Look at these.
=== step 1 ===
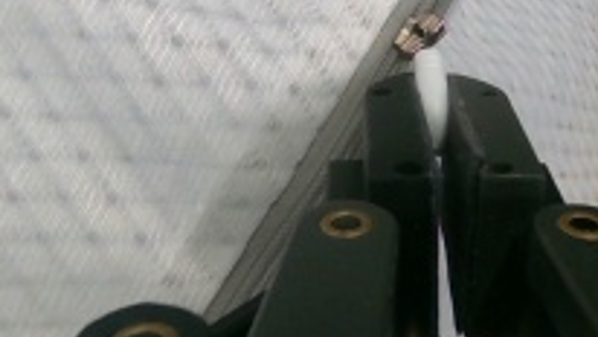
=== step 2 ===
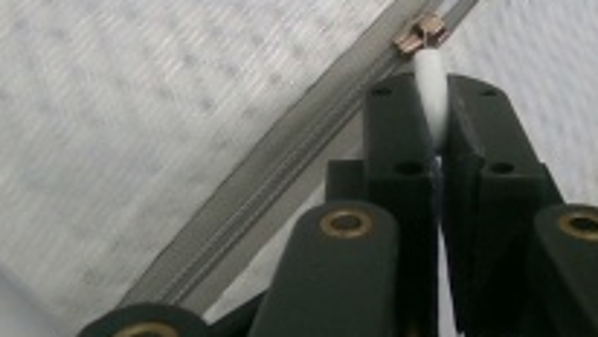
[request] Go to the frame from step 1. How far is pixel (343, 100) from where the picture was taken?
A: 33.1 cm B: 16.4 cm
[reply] B
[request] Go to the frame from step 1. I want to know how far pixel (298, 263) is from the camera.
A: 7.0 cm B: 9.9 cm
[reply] A
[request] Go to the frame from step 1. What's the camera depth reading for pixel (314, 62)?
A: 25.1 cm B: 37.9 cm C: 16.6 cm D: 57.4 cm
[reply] C
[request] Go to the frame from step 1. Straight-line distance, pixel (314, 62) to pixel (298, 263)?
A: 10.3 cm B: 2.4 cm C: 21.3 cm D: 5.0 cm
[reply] A
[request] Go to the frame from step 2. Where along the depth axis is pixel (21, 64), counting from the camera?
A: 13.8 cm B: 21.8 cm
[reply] A
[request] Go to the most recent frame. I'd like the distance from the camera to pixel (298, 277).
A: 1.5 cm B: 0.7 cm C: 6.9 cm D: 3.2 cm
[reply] C
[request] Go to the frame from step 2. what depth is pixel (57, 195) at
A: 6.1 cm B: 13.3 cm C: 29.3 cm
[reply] B
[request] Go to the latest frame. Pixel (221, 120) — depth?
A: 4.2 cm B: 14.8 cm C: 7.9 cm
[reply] B
